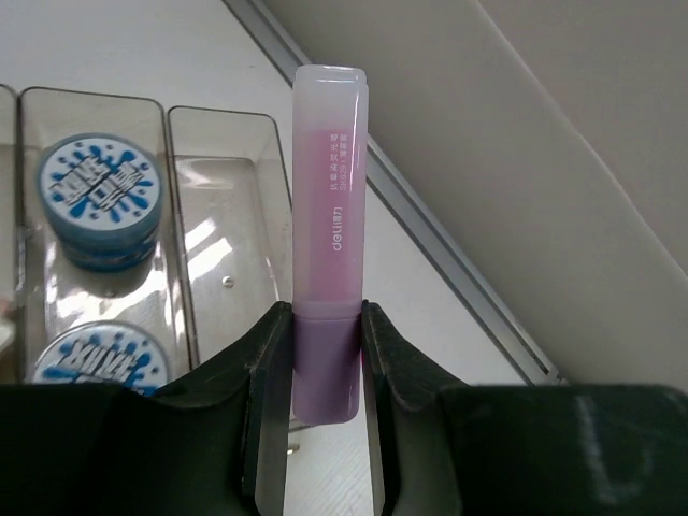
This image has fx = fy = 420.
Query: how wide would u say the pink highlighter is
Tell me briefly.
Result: Close to 2.2 centimetres.
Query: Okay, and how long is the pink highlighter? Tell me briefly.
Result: Roughly 11.1 centimetres at its longest.
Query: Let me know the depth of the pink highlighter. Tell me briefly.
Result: I'd say 12.6 centimetres.
